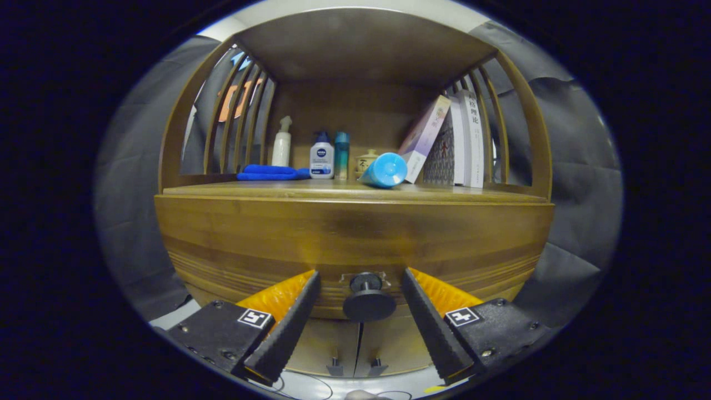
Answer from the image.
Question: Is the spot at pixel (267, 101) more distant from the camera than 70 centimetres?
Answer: No

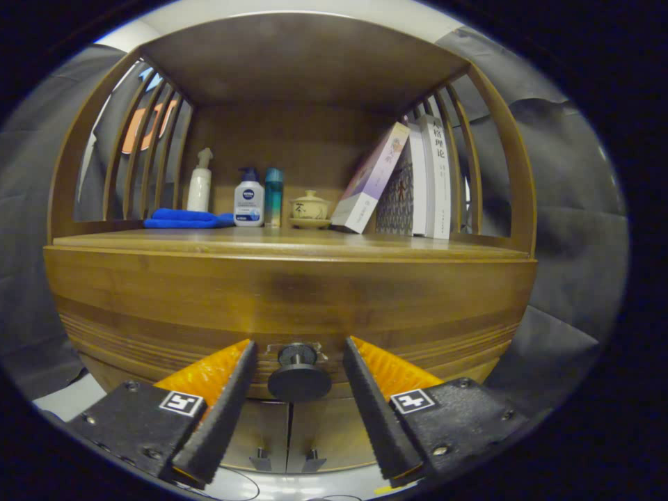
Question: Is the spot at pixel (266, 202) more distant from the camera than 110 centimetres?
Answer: No

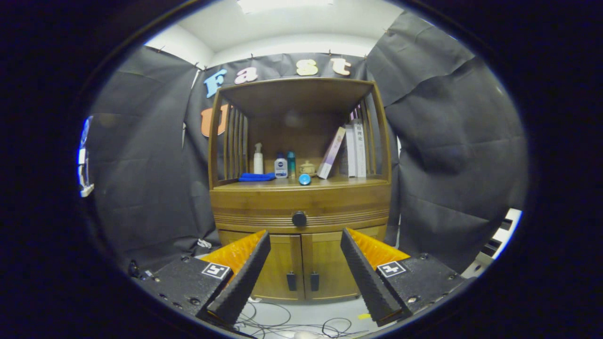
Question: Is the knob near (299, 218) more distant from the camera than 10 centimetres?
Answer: Yes

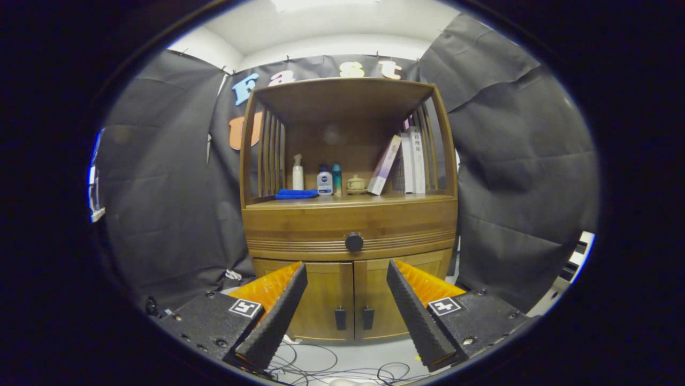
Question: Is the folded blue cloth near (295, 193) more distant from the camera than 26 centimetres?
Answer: Yes

